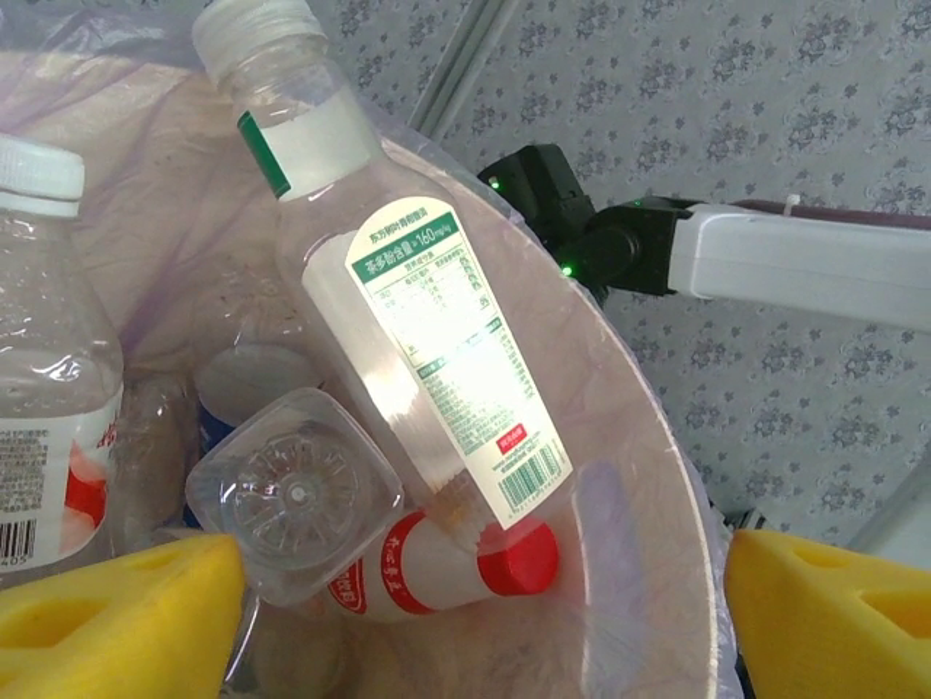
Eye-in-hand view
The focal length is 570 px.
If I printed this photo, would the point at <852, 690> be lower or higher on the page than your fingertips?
The point at <852, 690> is lower in the photo.
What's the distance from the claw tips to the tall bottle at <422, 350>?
Around 10.4 centimeters to the tall bottle at <422, 350>.
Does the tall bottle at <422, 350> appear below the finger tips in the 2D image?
No.
